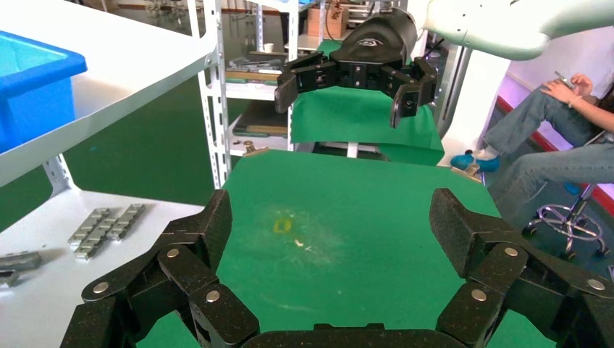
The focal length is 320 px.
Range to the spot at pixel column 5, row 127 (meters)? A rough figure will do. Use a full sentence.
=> Relative to the camera, the spot at pixel column 5, row 127 sits at a depth of 0.26 m.
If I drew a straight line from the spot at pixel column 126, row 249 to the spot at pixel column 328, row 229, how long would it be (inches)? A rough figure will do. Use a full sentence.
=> The spot at pixel column 126, row 249 and the spot at pixel column 328, row 229 sit about 18 in from each other.
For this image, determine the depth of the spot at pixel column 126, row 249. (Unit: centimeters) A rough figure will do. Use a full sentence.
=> The spot at pixel column 126, row 249 is at a depth of 70 cm.
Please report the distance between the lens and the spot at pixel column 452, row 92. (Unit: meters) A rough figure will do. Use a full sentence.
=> The spot at pixel column 452, row 92 is at a depth of 2.12 m.
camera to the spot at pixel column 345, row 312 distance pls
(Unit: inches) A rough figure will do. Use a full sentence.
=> The distance between the lens and the spot at pixel column 345, row 312 is 19 in.
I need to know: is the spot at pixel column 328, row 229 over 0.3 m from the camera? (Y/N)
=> Y.
